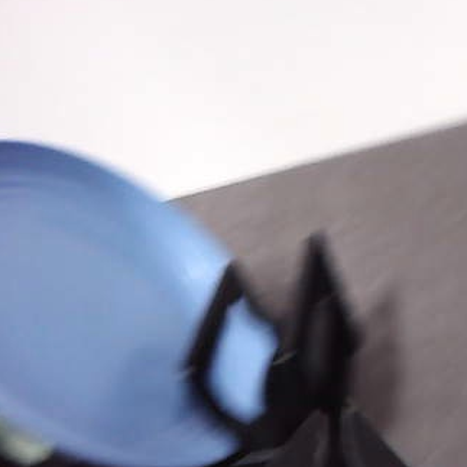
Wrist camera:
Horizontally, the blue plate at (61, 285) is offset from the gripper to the left.
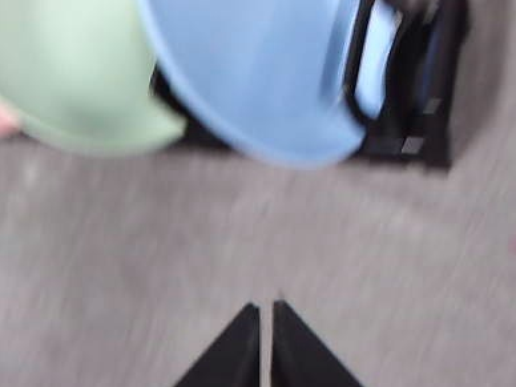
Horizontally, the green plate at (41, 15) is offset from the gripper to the left.
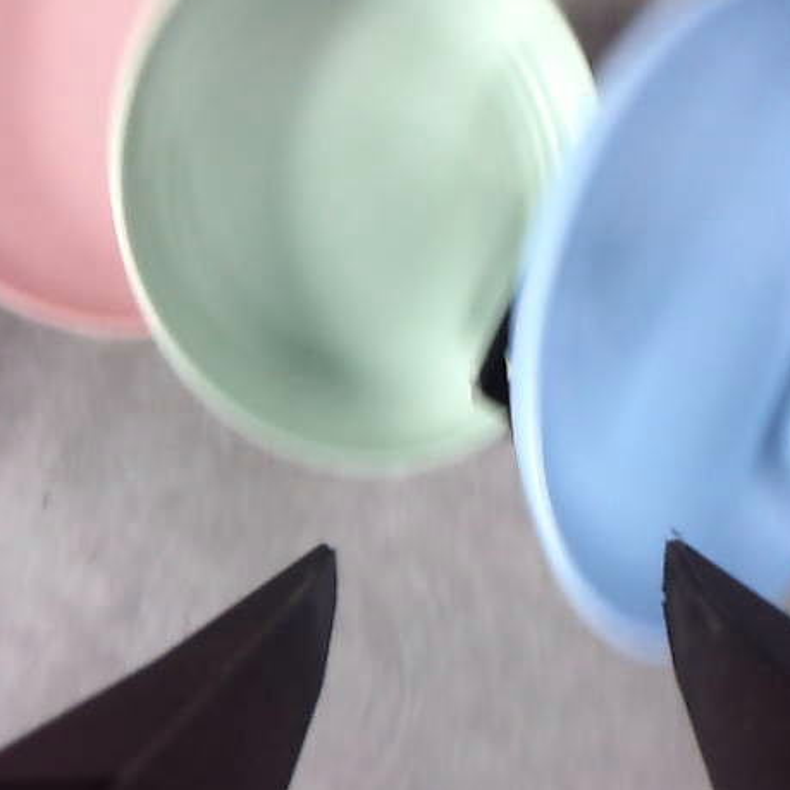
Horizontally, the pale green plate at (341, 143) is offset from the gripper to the left.
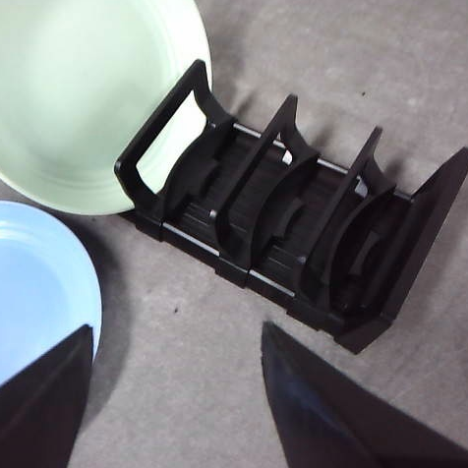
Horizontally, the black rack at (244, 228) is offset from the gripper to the right.
